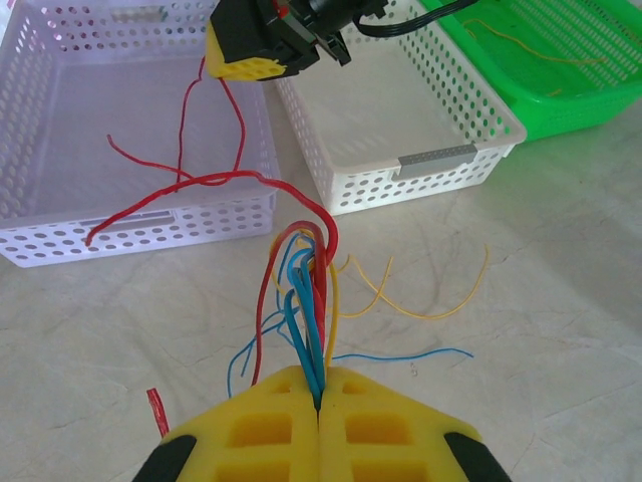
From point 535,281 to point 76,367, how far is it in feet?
1.404

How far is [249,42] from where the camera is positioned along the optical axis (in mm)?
271

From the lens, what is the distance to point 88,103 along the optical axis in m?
0.478

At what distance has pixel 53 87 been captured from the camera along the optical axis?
0.482m

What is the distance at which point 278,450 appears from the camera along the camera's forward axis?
60 millimetres

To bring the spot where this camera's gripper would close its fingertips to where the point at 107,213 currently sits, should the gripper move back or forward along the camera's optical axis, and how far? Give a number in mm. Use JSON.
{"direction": "forward", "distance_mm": 212}

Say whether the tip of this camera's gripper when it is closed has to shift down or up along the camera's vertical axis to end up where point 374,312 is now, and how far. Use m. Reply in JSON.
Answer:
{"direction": "down", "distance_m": 0.030}

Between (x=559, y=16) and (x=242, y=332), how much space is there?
64.0 centimetres

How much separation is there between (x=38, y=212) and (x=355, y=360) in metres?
0.343

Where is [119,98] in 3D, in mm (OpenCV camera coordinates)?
(-243, -178, 486)

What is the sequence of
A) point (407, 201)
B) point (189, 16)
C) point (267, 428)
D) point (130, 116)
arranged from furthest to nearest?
point (189, 16) → point (130, 116) → point (407, 201) → point (267, 428)

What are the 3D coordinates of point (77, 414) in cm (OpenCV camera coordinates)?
(-18.4, 13.3, 30.2)

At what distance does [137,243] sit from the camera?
36.2 centimetres

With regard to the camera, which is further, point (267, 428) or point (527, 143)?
point (527, 143)

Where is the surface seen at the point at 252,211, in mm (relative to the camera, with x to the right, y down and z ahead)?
(-56, -28, 353)

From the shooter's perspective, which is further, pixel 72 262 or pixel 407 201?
pixel 407 201

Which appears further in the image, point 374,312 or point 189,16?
point 189,16

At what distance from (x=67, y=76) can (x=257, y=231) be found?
0.349 metres

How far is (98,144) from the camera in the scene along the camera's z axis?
0.445 meters

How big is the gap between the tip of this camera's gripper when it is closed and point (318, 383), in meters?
0.014

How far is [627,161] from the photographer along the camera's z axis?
0.497 m

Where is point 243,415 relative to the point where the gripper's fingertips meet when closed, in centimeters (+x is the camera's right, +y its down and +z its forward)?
(-1.4, -0.4, -2.2)

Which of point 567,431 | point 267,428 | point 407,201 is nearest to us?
point 267,428

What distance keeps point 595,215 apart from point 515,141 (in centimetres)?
15.8

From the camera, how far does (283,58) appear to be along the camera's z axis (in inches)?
11.29

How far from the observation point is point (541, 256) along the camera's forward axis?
41.0 cm

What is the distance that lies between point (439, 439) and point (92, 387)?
0.331 metres
